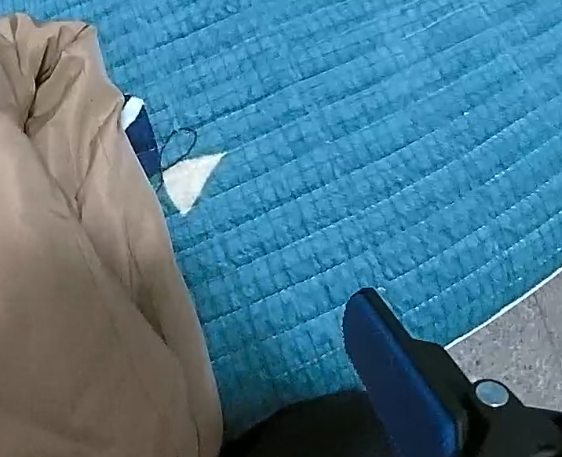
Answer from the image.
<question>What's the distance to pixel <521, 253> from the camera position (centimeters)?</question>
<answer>23.0 centimeters.</answer>
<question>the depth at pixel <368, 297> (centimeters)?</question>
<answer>11.2 centimeters.</answer>
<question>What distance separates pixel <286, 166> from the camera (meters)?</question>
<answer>0.234 meters.</answer>
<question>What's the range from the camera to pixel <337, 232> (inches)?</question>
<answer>9.0 inches.</answer>
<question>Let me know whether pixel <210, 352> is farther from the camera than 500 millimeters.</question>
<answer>No.</answer>
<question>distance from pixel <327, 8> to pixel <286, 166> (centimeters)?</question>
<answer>9.6 centimeters.</answer>
